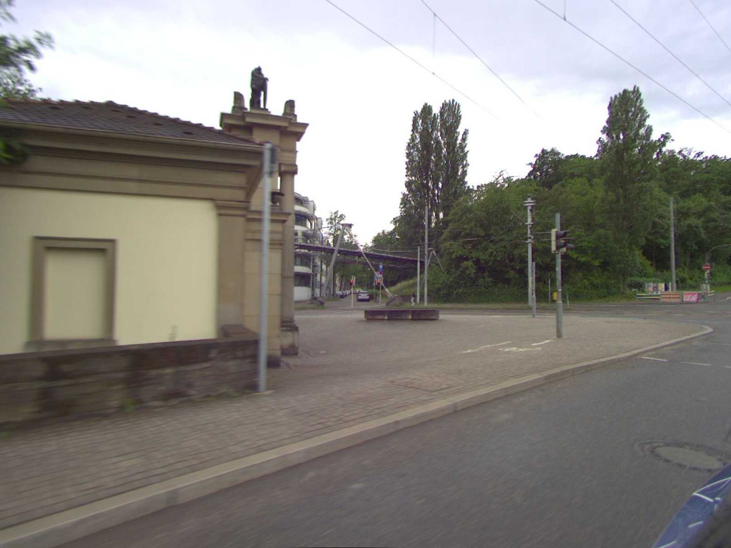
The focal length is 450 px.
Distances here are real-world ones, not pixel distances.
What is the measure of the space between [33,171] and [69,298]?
2011 millimetres

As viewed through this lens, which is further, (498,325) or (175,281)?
(498,325)

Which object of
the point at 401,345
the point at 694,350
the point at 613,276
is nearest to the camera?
the point at 694,350

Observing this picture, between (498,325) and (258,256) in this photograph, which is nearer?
(258,256)

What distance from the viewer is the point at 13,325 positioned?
6768mm

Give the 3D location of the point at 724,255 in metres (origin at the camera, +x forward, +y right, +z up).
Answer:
(71.01, 53.91, 2.75)

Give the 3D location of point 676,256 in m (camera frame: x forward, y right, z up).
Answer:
(54.62, 36.09, 1.96)

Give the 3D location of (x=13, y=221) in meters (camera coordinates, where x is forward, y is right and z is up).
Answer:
(6.82, -5.51, 0.79)

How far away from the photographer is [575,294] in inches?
1915

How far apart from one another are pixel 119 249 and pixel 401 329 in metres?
14.9

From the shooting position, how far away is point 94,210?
284 inches

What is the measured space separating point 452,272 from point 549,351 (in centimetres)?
4726

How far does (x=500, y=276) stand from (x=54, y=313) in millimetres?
49505

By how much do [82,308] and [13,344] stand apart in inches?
41.1

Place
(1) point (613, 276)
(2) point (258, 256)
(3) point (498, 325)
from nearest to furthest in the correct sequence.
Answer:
1. (2) point (258, 256)
2. (3) point (498, 325)
3. (1) point (613, 276)

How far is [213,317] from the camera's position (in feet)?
25.7

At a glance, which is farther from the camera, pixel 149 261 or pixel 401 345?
pixel 401 345

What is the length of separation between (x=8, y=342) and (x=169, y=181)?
3432 mm

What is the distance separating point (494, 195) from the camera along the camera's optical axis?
55.4 meters

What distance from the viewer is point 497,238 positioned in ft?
169

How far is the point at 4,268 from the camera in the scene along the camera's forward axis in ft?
22.1

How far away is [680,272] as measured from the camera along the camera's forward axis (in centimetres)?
5842

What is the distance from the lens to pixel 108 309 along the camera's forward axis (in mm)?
7229
